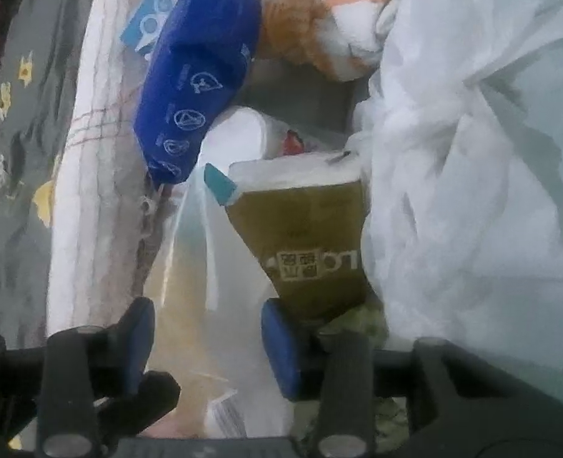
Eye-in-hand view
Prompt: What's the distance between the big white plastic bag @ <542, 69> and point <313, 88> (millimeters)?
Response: 176 millimeters or so.

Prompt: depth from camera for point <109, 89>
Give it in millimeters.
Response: Depth: 335 millimeters.

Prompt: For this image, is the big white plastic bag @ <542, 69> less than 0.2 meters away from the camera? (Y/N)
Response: Y

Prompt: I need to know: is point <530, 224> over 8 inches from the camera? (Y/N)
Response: N

